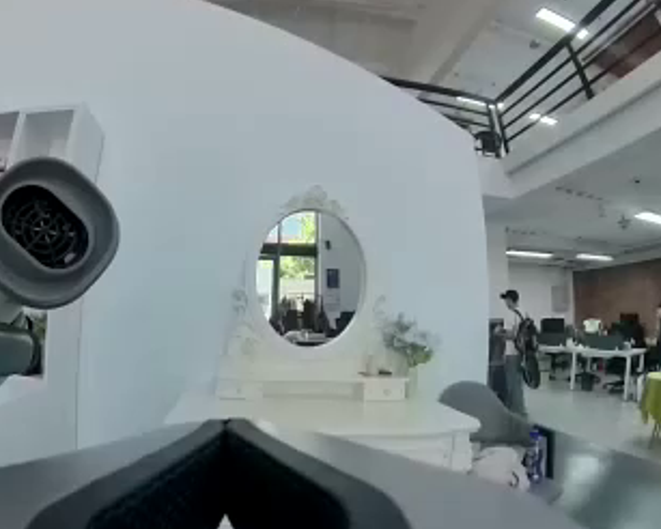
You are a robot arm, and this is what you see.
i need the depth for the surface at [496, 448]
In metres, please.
Approximately 1.386 m.

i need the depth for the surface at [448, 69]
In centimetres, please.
Approximately 497.6 cm.

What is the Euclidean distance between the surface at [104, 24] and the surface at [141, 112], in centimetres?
Approximately 70.8 cm.

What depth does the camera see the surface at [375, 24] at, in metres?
Approximately 4.993 m.

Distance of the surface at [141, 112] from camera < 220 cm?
Yep.

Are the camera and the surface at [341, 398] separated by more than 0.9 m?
Yep.

